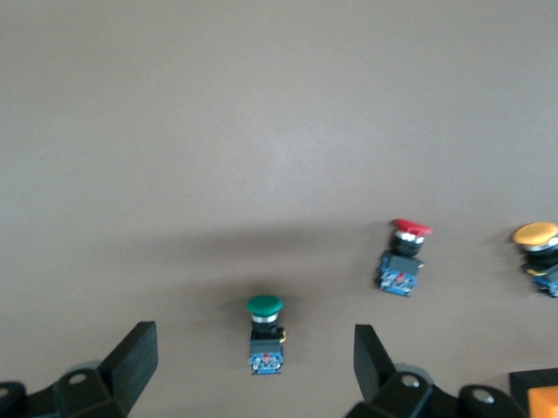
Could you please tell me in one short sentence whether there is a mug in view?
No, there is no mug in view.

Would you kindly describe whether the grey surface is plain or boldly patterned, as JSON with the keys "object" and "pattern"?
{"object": "grey surface", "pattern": "plain"}

How far back from the lens is point (74, 358), in mm? Tell me briefly.
The camera is 386 mm from point (74, 358).

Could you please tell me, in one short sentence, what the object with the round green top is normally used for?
It is a push button, normally pressed to operate an electrical circuit or machine.

What is the distance between the camera and point (254, 264), in mm? Tell me briefly.
The depth is 380 mm.

How far from point (364, 287) is the button at (263, 335), in mm? Tell me briefly.
Straight line: 124 mm.

